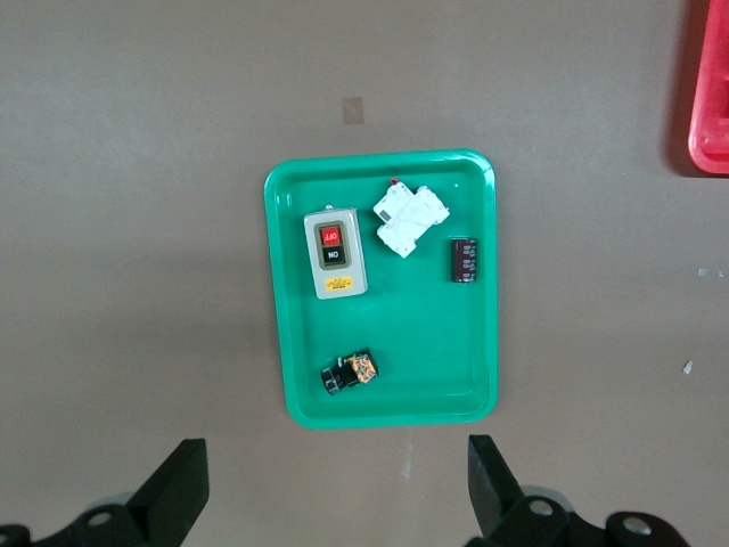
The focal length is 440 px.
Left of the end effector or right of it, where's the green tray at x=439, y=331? right
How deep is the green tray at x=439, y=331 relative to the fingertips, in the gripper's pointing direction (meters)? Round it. 0.39 meters
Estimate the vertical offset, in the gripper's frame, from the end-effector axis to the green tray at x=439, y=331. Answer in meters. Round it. down by 0.04 meters
